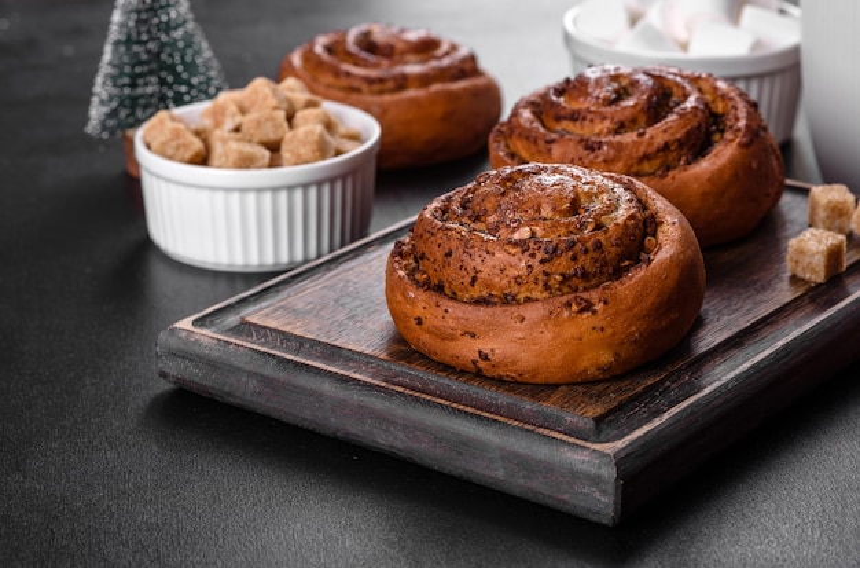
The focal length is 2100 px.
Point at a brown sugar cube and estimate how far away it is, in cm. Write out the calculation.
Pixel: (176, 142)
Opposite edges: (149, 129), (205, 156)
Size in pixels = √((205 - 149)² + (156 - 129)²) = 62 px
True size ≈ 2.3 cm
Distance = focal length · true size / size in pixels = 2100 · 2.3 / 62 = 77.9 cm
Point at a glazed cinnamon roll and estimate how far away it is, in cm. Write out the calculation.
Pixel: (547, 277)
Opposite edges: (388, 282), (704, 268)
Size in pixels = √((704 - 388)² + (282 - 268)²) = 316 px
True size ≈ 9.6 cm
Distance = focal length · true size / size in pixels = 2100 · 9.6 / 316 = 63.8 cm
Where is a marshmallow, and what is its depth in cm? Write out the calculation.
Pixel: (649, 37)
Opposite edges: (624, 36), (680, 47)
Size in pixels = √((680 - 624)² + (47 - 36)²) = 57 px
True size ≈ 2.3 cm
Distance = focal length · true size / size in pixels = 2100 · 2.3 / 57 = 84.7 cm
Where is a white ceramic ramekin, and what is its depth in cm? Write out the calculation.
Pixel: (258, 204)
Opposite edges: (146, 217), (374, 190)
Size in pixels = √((374 - 146)² + (217 - 190)²) = 230 px
True size ≈ 8.5 cm
Distance = focal length · true size / size in pixels = 2100 · 8.5 / 230 = 77.6 cm
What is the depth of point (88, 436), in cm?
66.0
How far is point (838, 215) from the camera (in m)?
0.739
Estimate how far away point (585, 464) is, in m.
0.601
